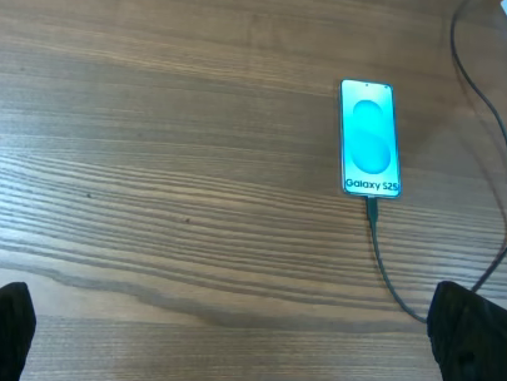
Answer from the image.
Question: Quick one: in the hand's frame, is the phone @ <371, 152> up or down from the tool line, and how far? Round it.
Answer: down by 13 cm

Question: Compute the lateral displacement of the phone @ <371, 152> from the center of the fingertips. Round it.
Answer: right by 16 cm

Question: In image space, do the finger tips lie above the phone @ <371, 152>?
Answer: no

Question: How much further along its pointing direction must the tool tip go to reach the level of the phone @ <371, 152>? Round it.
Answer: 37 cm

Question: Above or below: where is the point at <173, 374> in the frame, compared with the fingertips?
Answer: below

